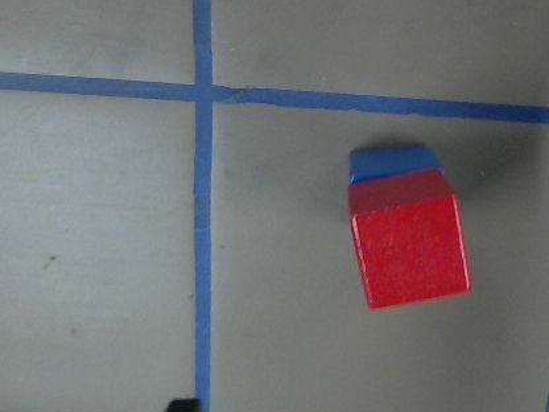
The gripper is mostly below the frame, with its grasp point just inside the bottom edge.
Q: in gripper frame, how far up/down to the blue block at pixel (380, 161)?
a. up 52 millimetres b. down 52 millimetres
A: a. up 52 millimetres
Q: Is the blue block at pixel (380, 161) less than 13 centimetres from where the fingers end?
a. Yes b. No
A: b. No
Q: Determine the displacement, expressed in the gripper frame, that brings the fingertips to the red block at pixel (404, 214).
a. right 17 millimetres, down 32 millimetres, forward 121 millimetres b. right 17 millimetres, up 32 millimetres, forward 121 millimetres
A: b. right 17 millimetres, up 32 millimetres, forward 121 millimetres
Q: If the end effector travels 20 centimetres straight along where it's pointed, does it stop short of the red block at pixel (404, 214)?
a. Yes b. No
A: b. No
